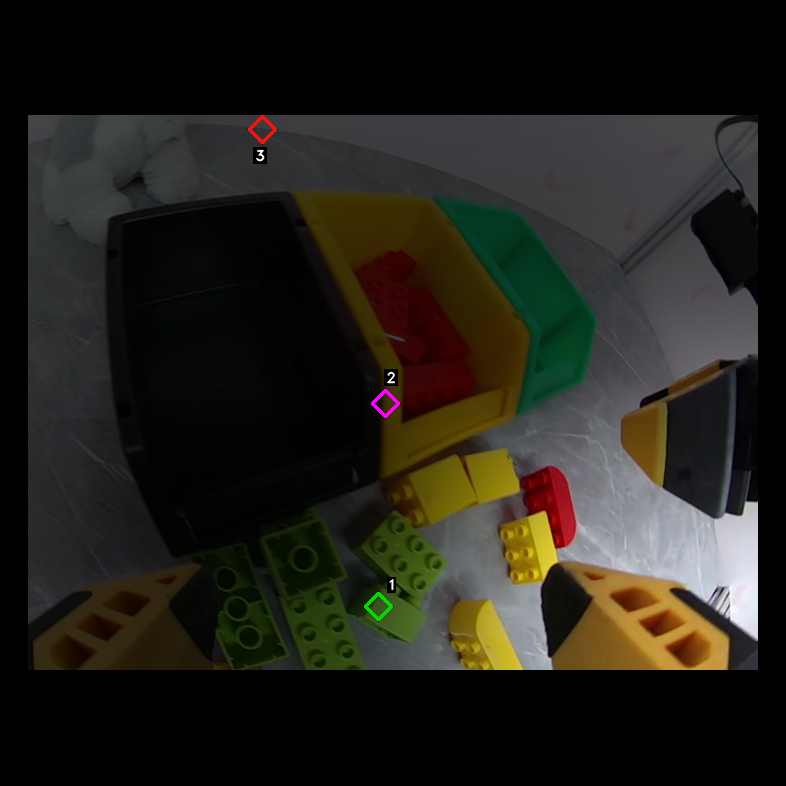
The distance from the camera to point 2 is nineteen centimetres.
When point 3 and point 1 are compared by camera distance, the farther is point 3.
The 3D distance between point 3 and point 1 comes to fifty-two centimetres.
